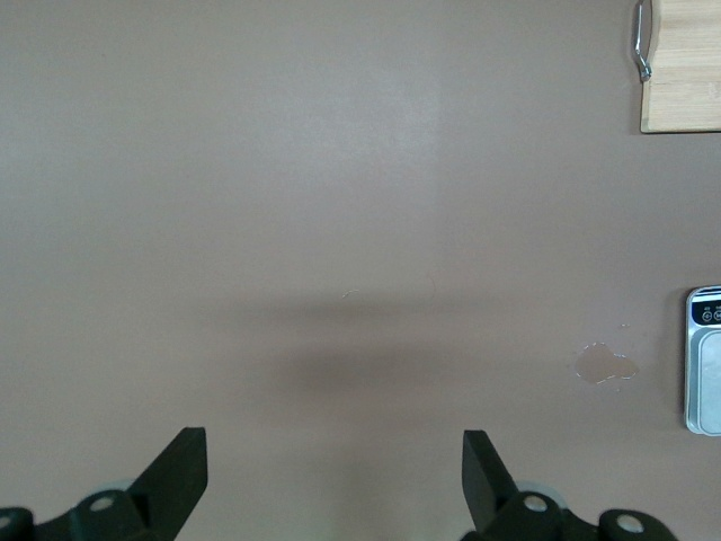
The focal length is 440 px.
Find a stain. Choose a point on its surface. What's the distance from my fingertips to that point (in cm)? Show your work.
Where the fingertips would meet: at (336, 440), depth ≈ 16.4 cm
Stain: at (599, 365), depth ≈ 59.4 cm
Forward = object depth - fingertip depth = 59.4 - 16.4 = 43.0 cm
Right of the fingertips ≈ 33.4 cm
Down from the fingertips ≈ 6.1 cm
Total distance = √(forward² + right² + down²) = √(43.0² + 33.4² + 6.1²) = 54.8 cm
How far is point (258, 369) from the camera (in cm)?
60.0
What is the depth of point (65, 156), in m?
0.56
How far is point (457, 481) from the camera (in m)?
0.62
